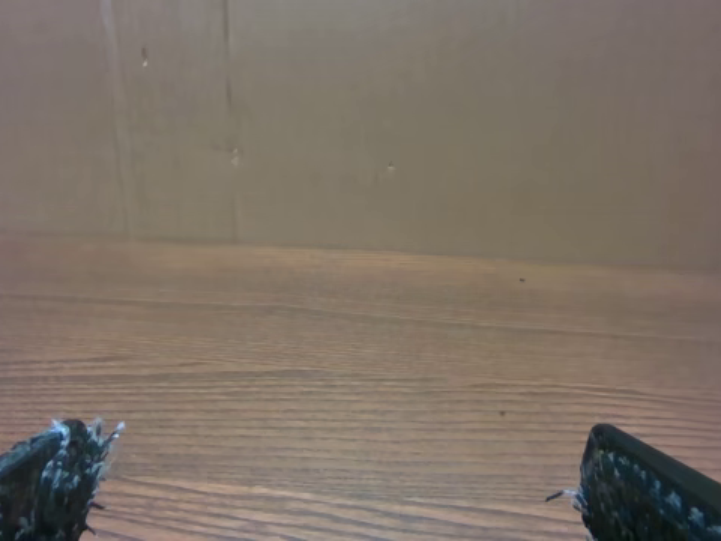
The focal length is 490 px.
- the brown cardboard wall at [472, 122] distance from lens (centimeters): 57
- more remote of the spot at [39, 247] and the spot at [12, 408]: spot at [39, 247]
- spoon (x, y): No spoon in view
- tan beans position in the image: Not in frame
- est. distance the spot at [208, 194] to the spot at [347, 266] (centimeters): 20
